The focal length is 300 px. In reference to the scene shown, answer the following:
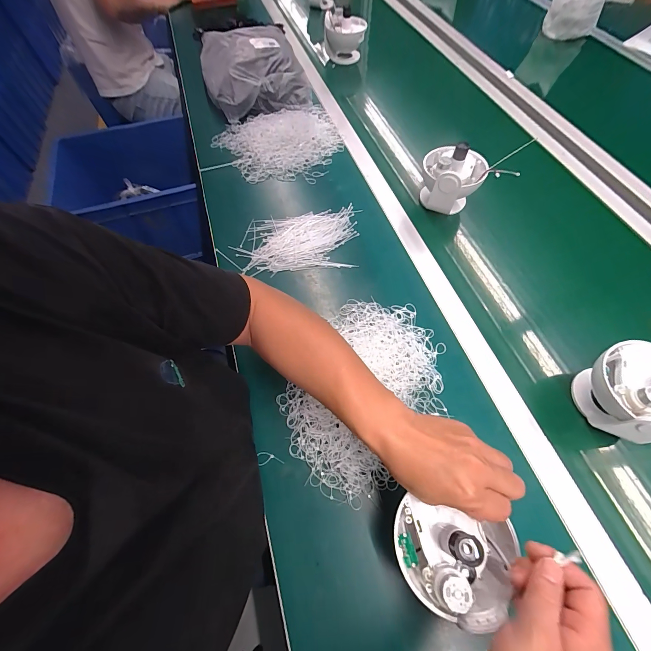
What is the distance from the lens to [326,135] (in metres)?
0.69

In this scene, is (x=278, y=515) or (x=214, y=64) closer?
(x=278, y=515)

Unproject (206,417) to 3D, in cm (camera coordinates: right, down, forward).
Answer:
(-12.1, 9.4, 30.3)

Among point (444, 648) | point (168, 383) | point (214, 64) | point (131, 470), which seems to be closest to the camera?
point (131, 470)

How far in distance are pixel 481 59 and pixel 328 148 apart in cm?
61.7

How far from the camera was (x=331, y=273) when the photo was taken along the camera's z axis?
0.54m

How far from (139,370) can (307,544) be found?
0.29m

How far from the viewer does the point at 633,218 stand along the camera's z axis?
2.088 feet

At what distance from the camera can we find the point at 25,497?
0.529ft

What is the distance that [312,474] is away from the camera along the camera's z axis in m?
0.39

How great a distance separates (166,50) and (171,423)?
4.590 ft

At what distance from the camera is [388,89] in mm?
1080

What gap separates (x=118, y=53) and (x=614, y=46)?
1562 mm

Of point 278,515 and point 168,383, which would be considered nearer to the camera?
point 168,383

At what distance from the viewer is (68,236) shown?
0.666 feet

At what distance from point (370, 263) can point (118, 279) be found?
0.41 metres

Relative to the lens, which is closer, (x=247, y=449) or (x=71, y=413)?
(x=71, y=413)

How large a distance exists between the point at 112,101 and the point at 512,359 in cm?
150.5

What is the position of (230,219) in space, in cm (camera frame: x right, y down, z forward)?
(-18.8, -21.0, 59.0)

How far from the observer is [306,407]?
41.2cm

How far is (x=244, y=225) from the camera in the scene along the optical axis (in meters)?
0.58

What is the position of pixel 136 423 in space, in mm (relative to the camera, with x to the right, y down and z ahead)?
(-140, 72, 219)

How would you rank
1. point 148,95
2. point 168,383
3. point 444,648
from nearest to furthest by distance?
1. point 168,383
2. point 444,648
3. point 148,95
